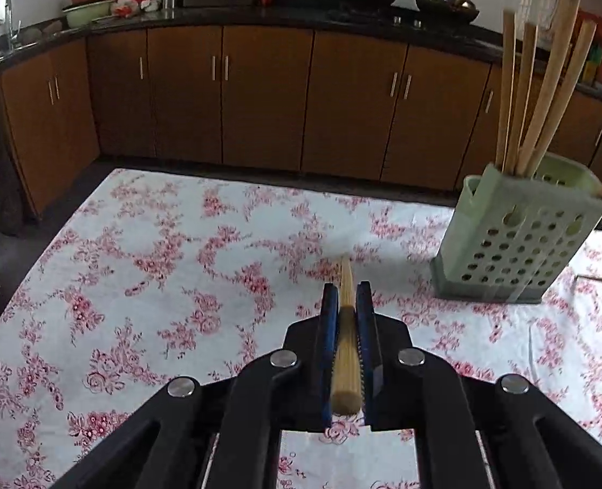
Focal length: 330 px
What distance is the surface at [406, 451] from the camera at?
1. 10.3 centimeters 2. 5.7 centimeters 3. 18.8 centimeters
3
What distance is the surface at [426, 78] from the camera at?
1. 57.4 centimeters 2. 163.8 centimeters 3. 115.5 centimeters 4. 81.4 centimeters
3
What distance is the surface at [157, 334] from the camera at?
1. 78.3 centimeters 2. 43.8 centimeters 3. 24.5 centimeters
3
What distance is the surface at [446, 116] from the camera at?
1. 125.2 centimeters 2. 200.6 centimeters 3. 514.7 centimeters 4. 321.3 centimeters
1
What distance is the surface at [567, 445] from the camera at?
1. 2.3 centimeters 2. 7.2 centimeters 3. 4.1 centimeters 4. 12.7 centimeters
3
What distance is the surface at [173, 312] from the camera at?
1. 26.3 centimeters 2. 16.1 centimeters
1
